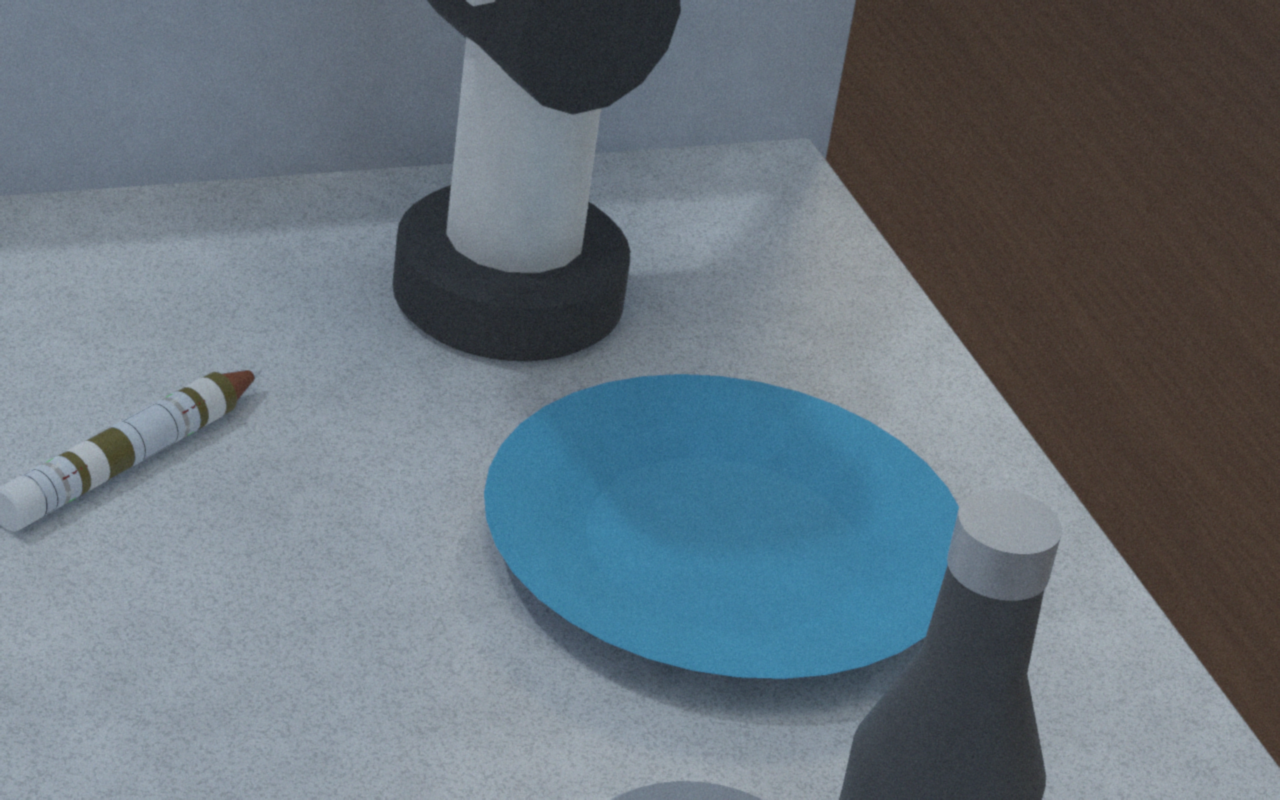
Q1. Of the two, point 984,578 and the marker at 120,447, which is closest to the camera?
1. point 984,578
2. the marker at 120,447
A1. 1. point 984,578

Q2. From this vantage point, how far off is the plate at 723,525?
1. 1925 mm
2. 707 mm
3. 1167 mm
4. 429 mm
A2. 3. 1167 mm

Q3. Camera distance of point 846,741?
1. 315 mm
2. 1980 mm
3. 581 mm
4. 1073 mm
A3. 4. 1073 mm

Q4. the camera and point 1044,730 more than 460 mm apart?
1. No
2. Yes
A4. 2. Yes

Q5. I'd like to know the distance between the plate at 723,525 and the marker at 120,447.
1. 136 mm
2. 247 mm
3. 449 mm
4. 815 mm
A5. 2. 247 mm

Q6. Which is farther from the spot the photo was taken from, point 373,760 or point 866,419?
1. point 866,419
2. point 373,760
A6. 1. point 866,419

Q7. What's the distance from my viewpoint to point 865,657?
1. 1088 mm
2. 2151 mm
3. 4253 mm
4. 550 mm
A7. 1. 1088 mm

